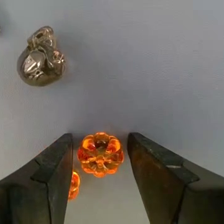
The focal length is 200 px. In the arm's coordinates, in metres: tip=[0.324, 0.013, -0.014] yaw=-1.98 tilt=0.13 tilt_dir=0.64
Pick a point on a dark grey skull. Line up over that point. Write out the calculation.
Dark grey skull: at (40, 62)
Where the gripper would land: (101, 146)
Offset right in the image ~ -0.024 m
Offset up in the image ~ 0.045 m
Image right, in the arm's axes = (cos(yaw), sin(yaw)) = (cos(-1.98), sin(-1.98)) = (-0.398, -0.917)
Image up, in the arm's axes = (-sin(yaw), cos(yaw)) = (0.917, -0.398)
Move = offset right * image right + offset up * image up = -0.024 * (-0.398, -0.917) + 0.045 * (0.917, -0.398) = (0.051, 0.004) m
Goal = tip + move = (0.324, 0.013) + (0.051, 0.004) = (0.375, 0.017) m
Distance to move = sqrt(0.051**2 + 0.004**2) = 0.051 m
Lined up to begin with (within 0.02 m)? 0.051 >= 0.02, so no
